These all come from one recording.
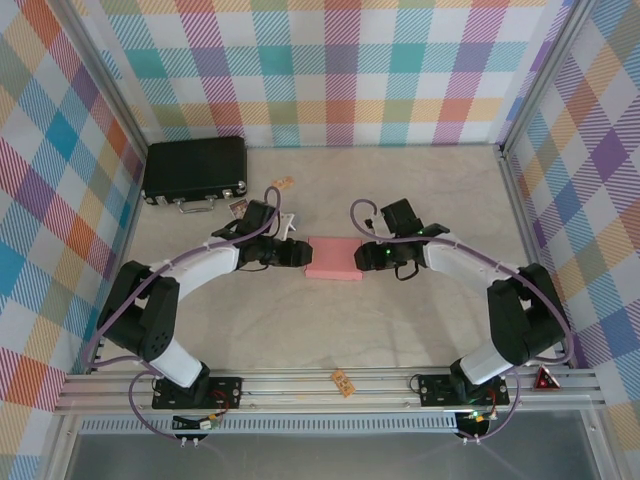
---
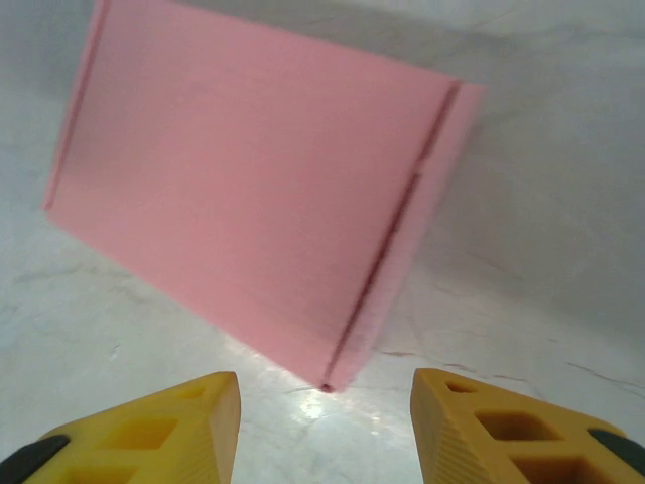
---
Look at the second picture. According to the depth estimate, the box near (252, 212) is 133 millimetres from the camera.
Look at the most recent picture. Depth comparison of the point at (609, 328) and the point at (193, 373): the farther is the point at (193, 373).
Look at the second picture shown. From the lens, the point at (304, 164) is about 125 millimetres away.
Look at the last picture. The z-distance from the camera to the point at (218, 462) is 78 millimetres.
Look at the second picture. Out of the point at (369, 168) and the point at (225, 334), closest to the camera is the point at (369, 168).
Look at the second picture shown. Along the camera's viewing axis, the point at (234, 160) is 135 millimetres out.
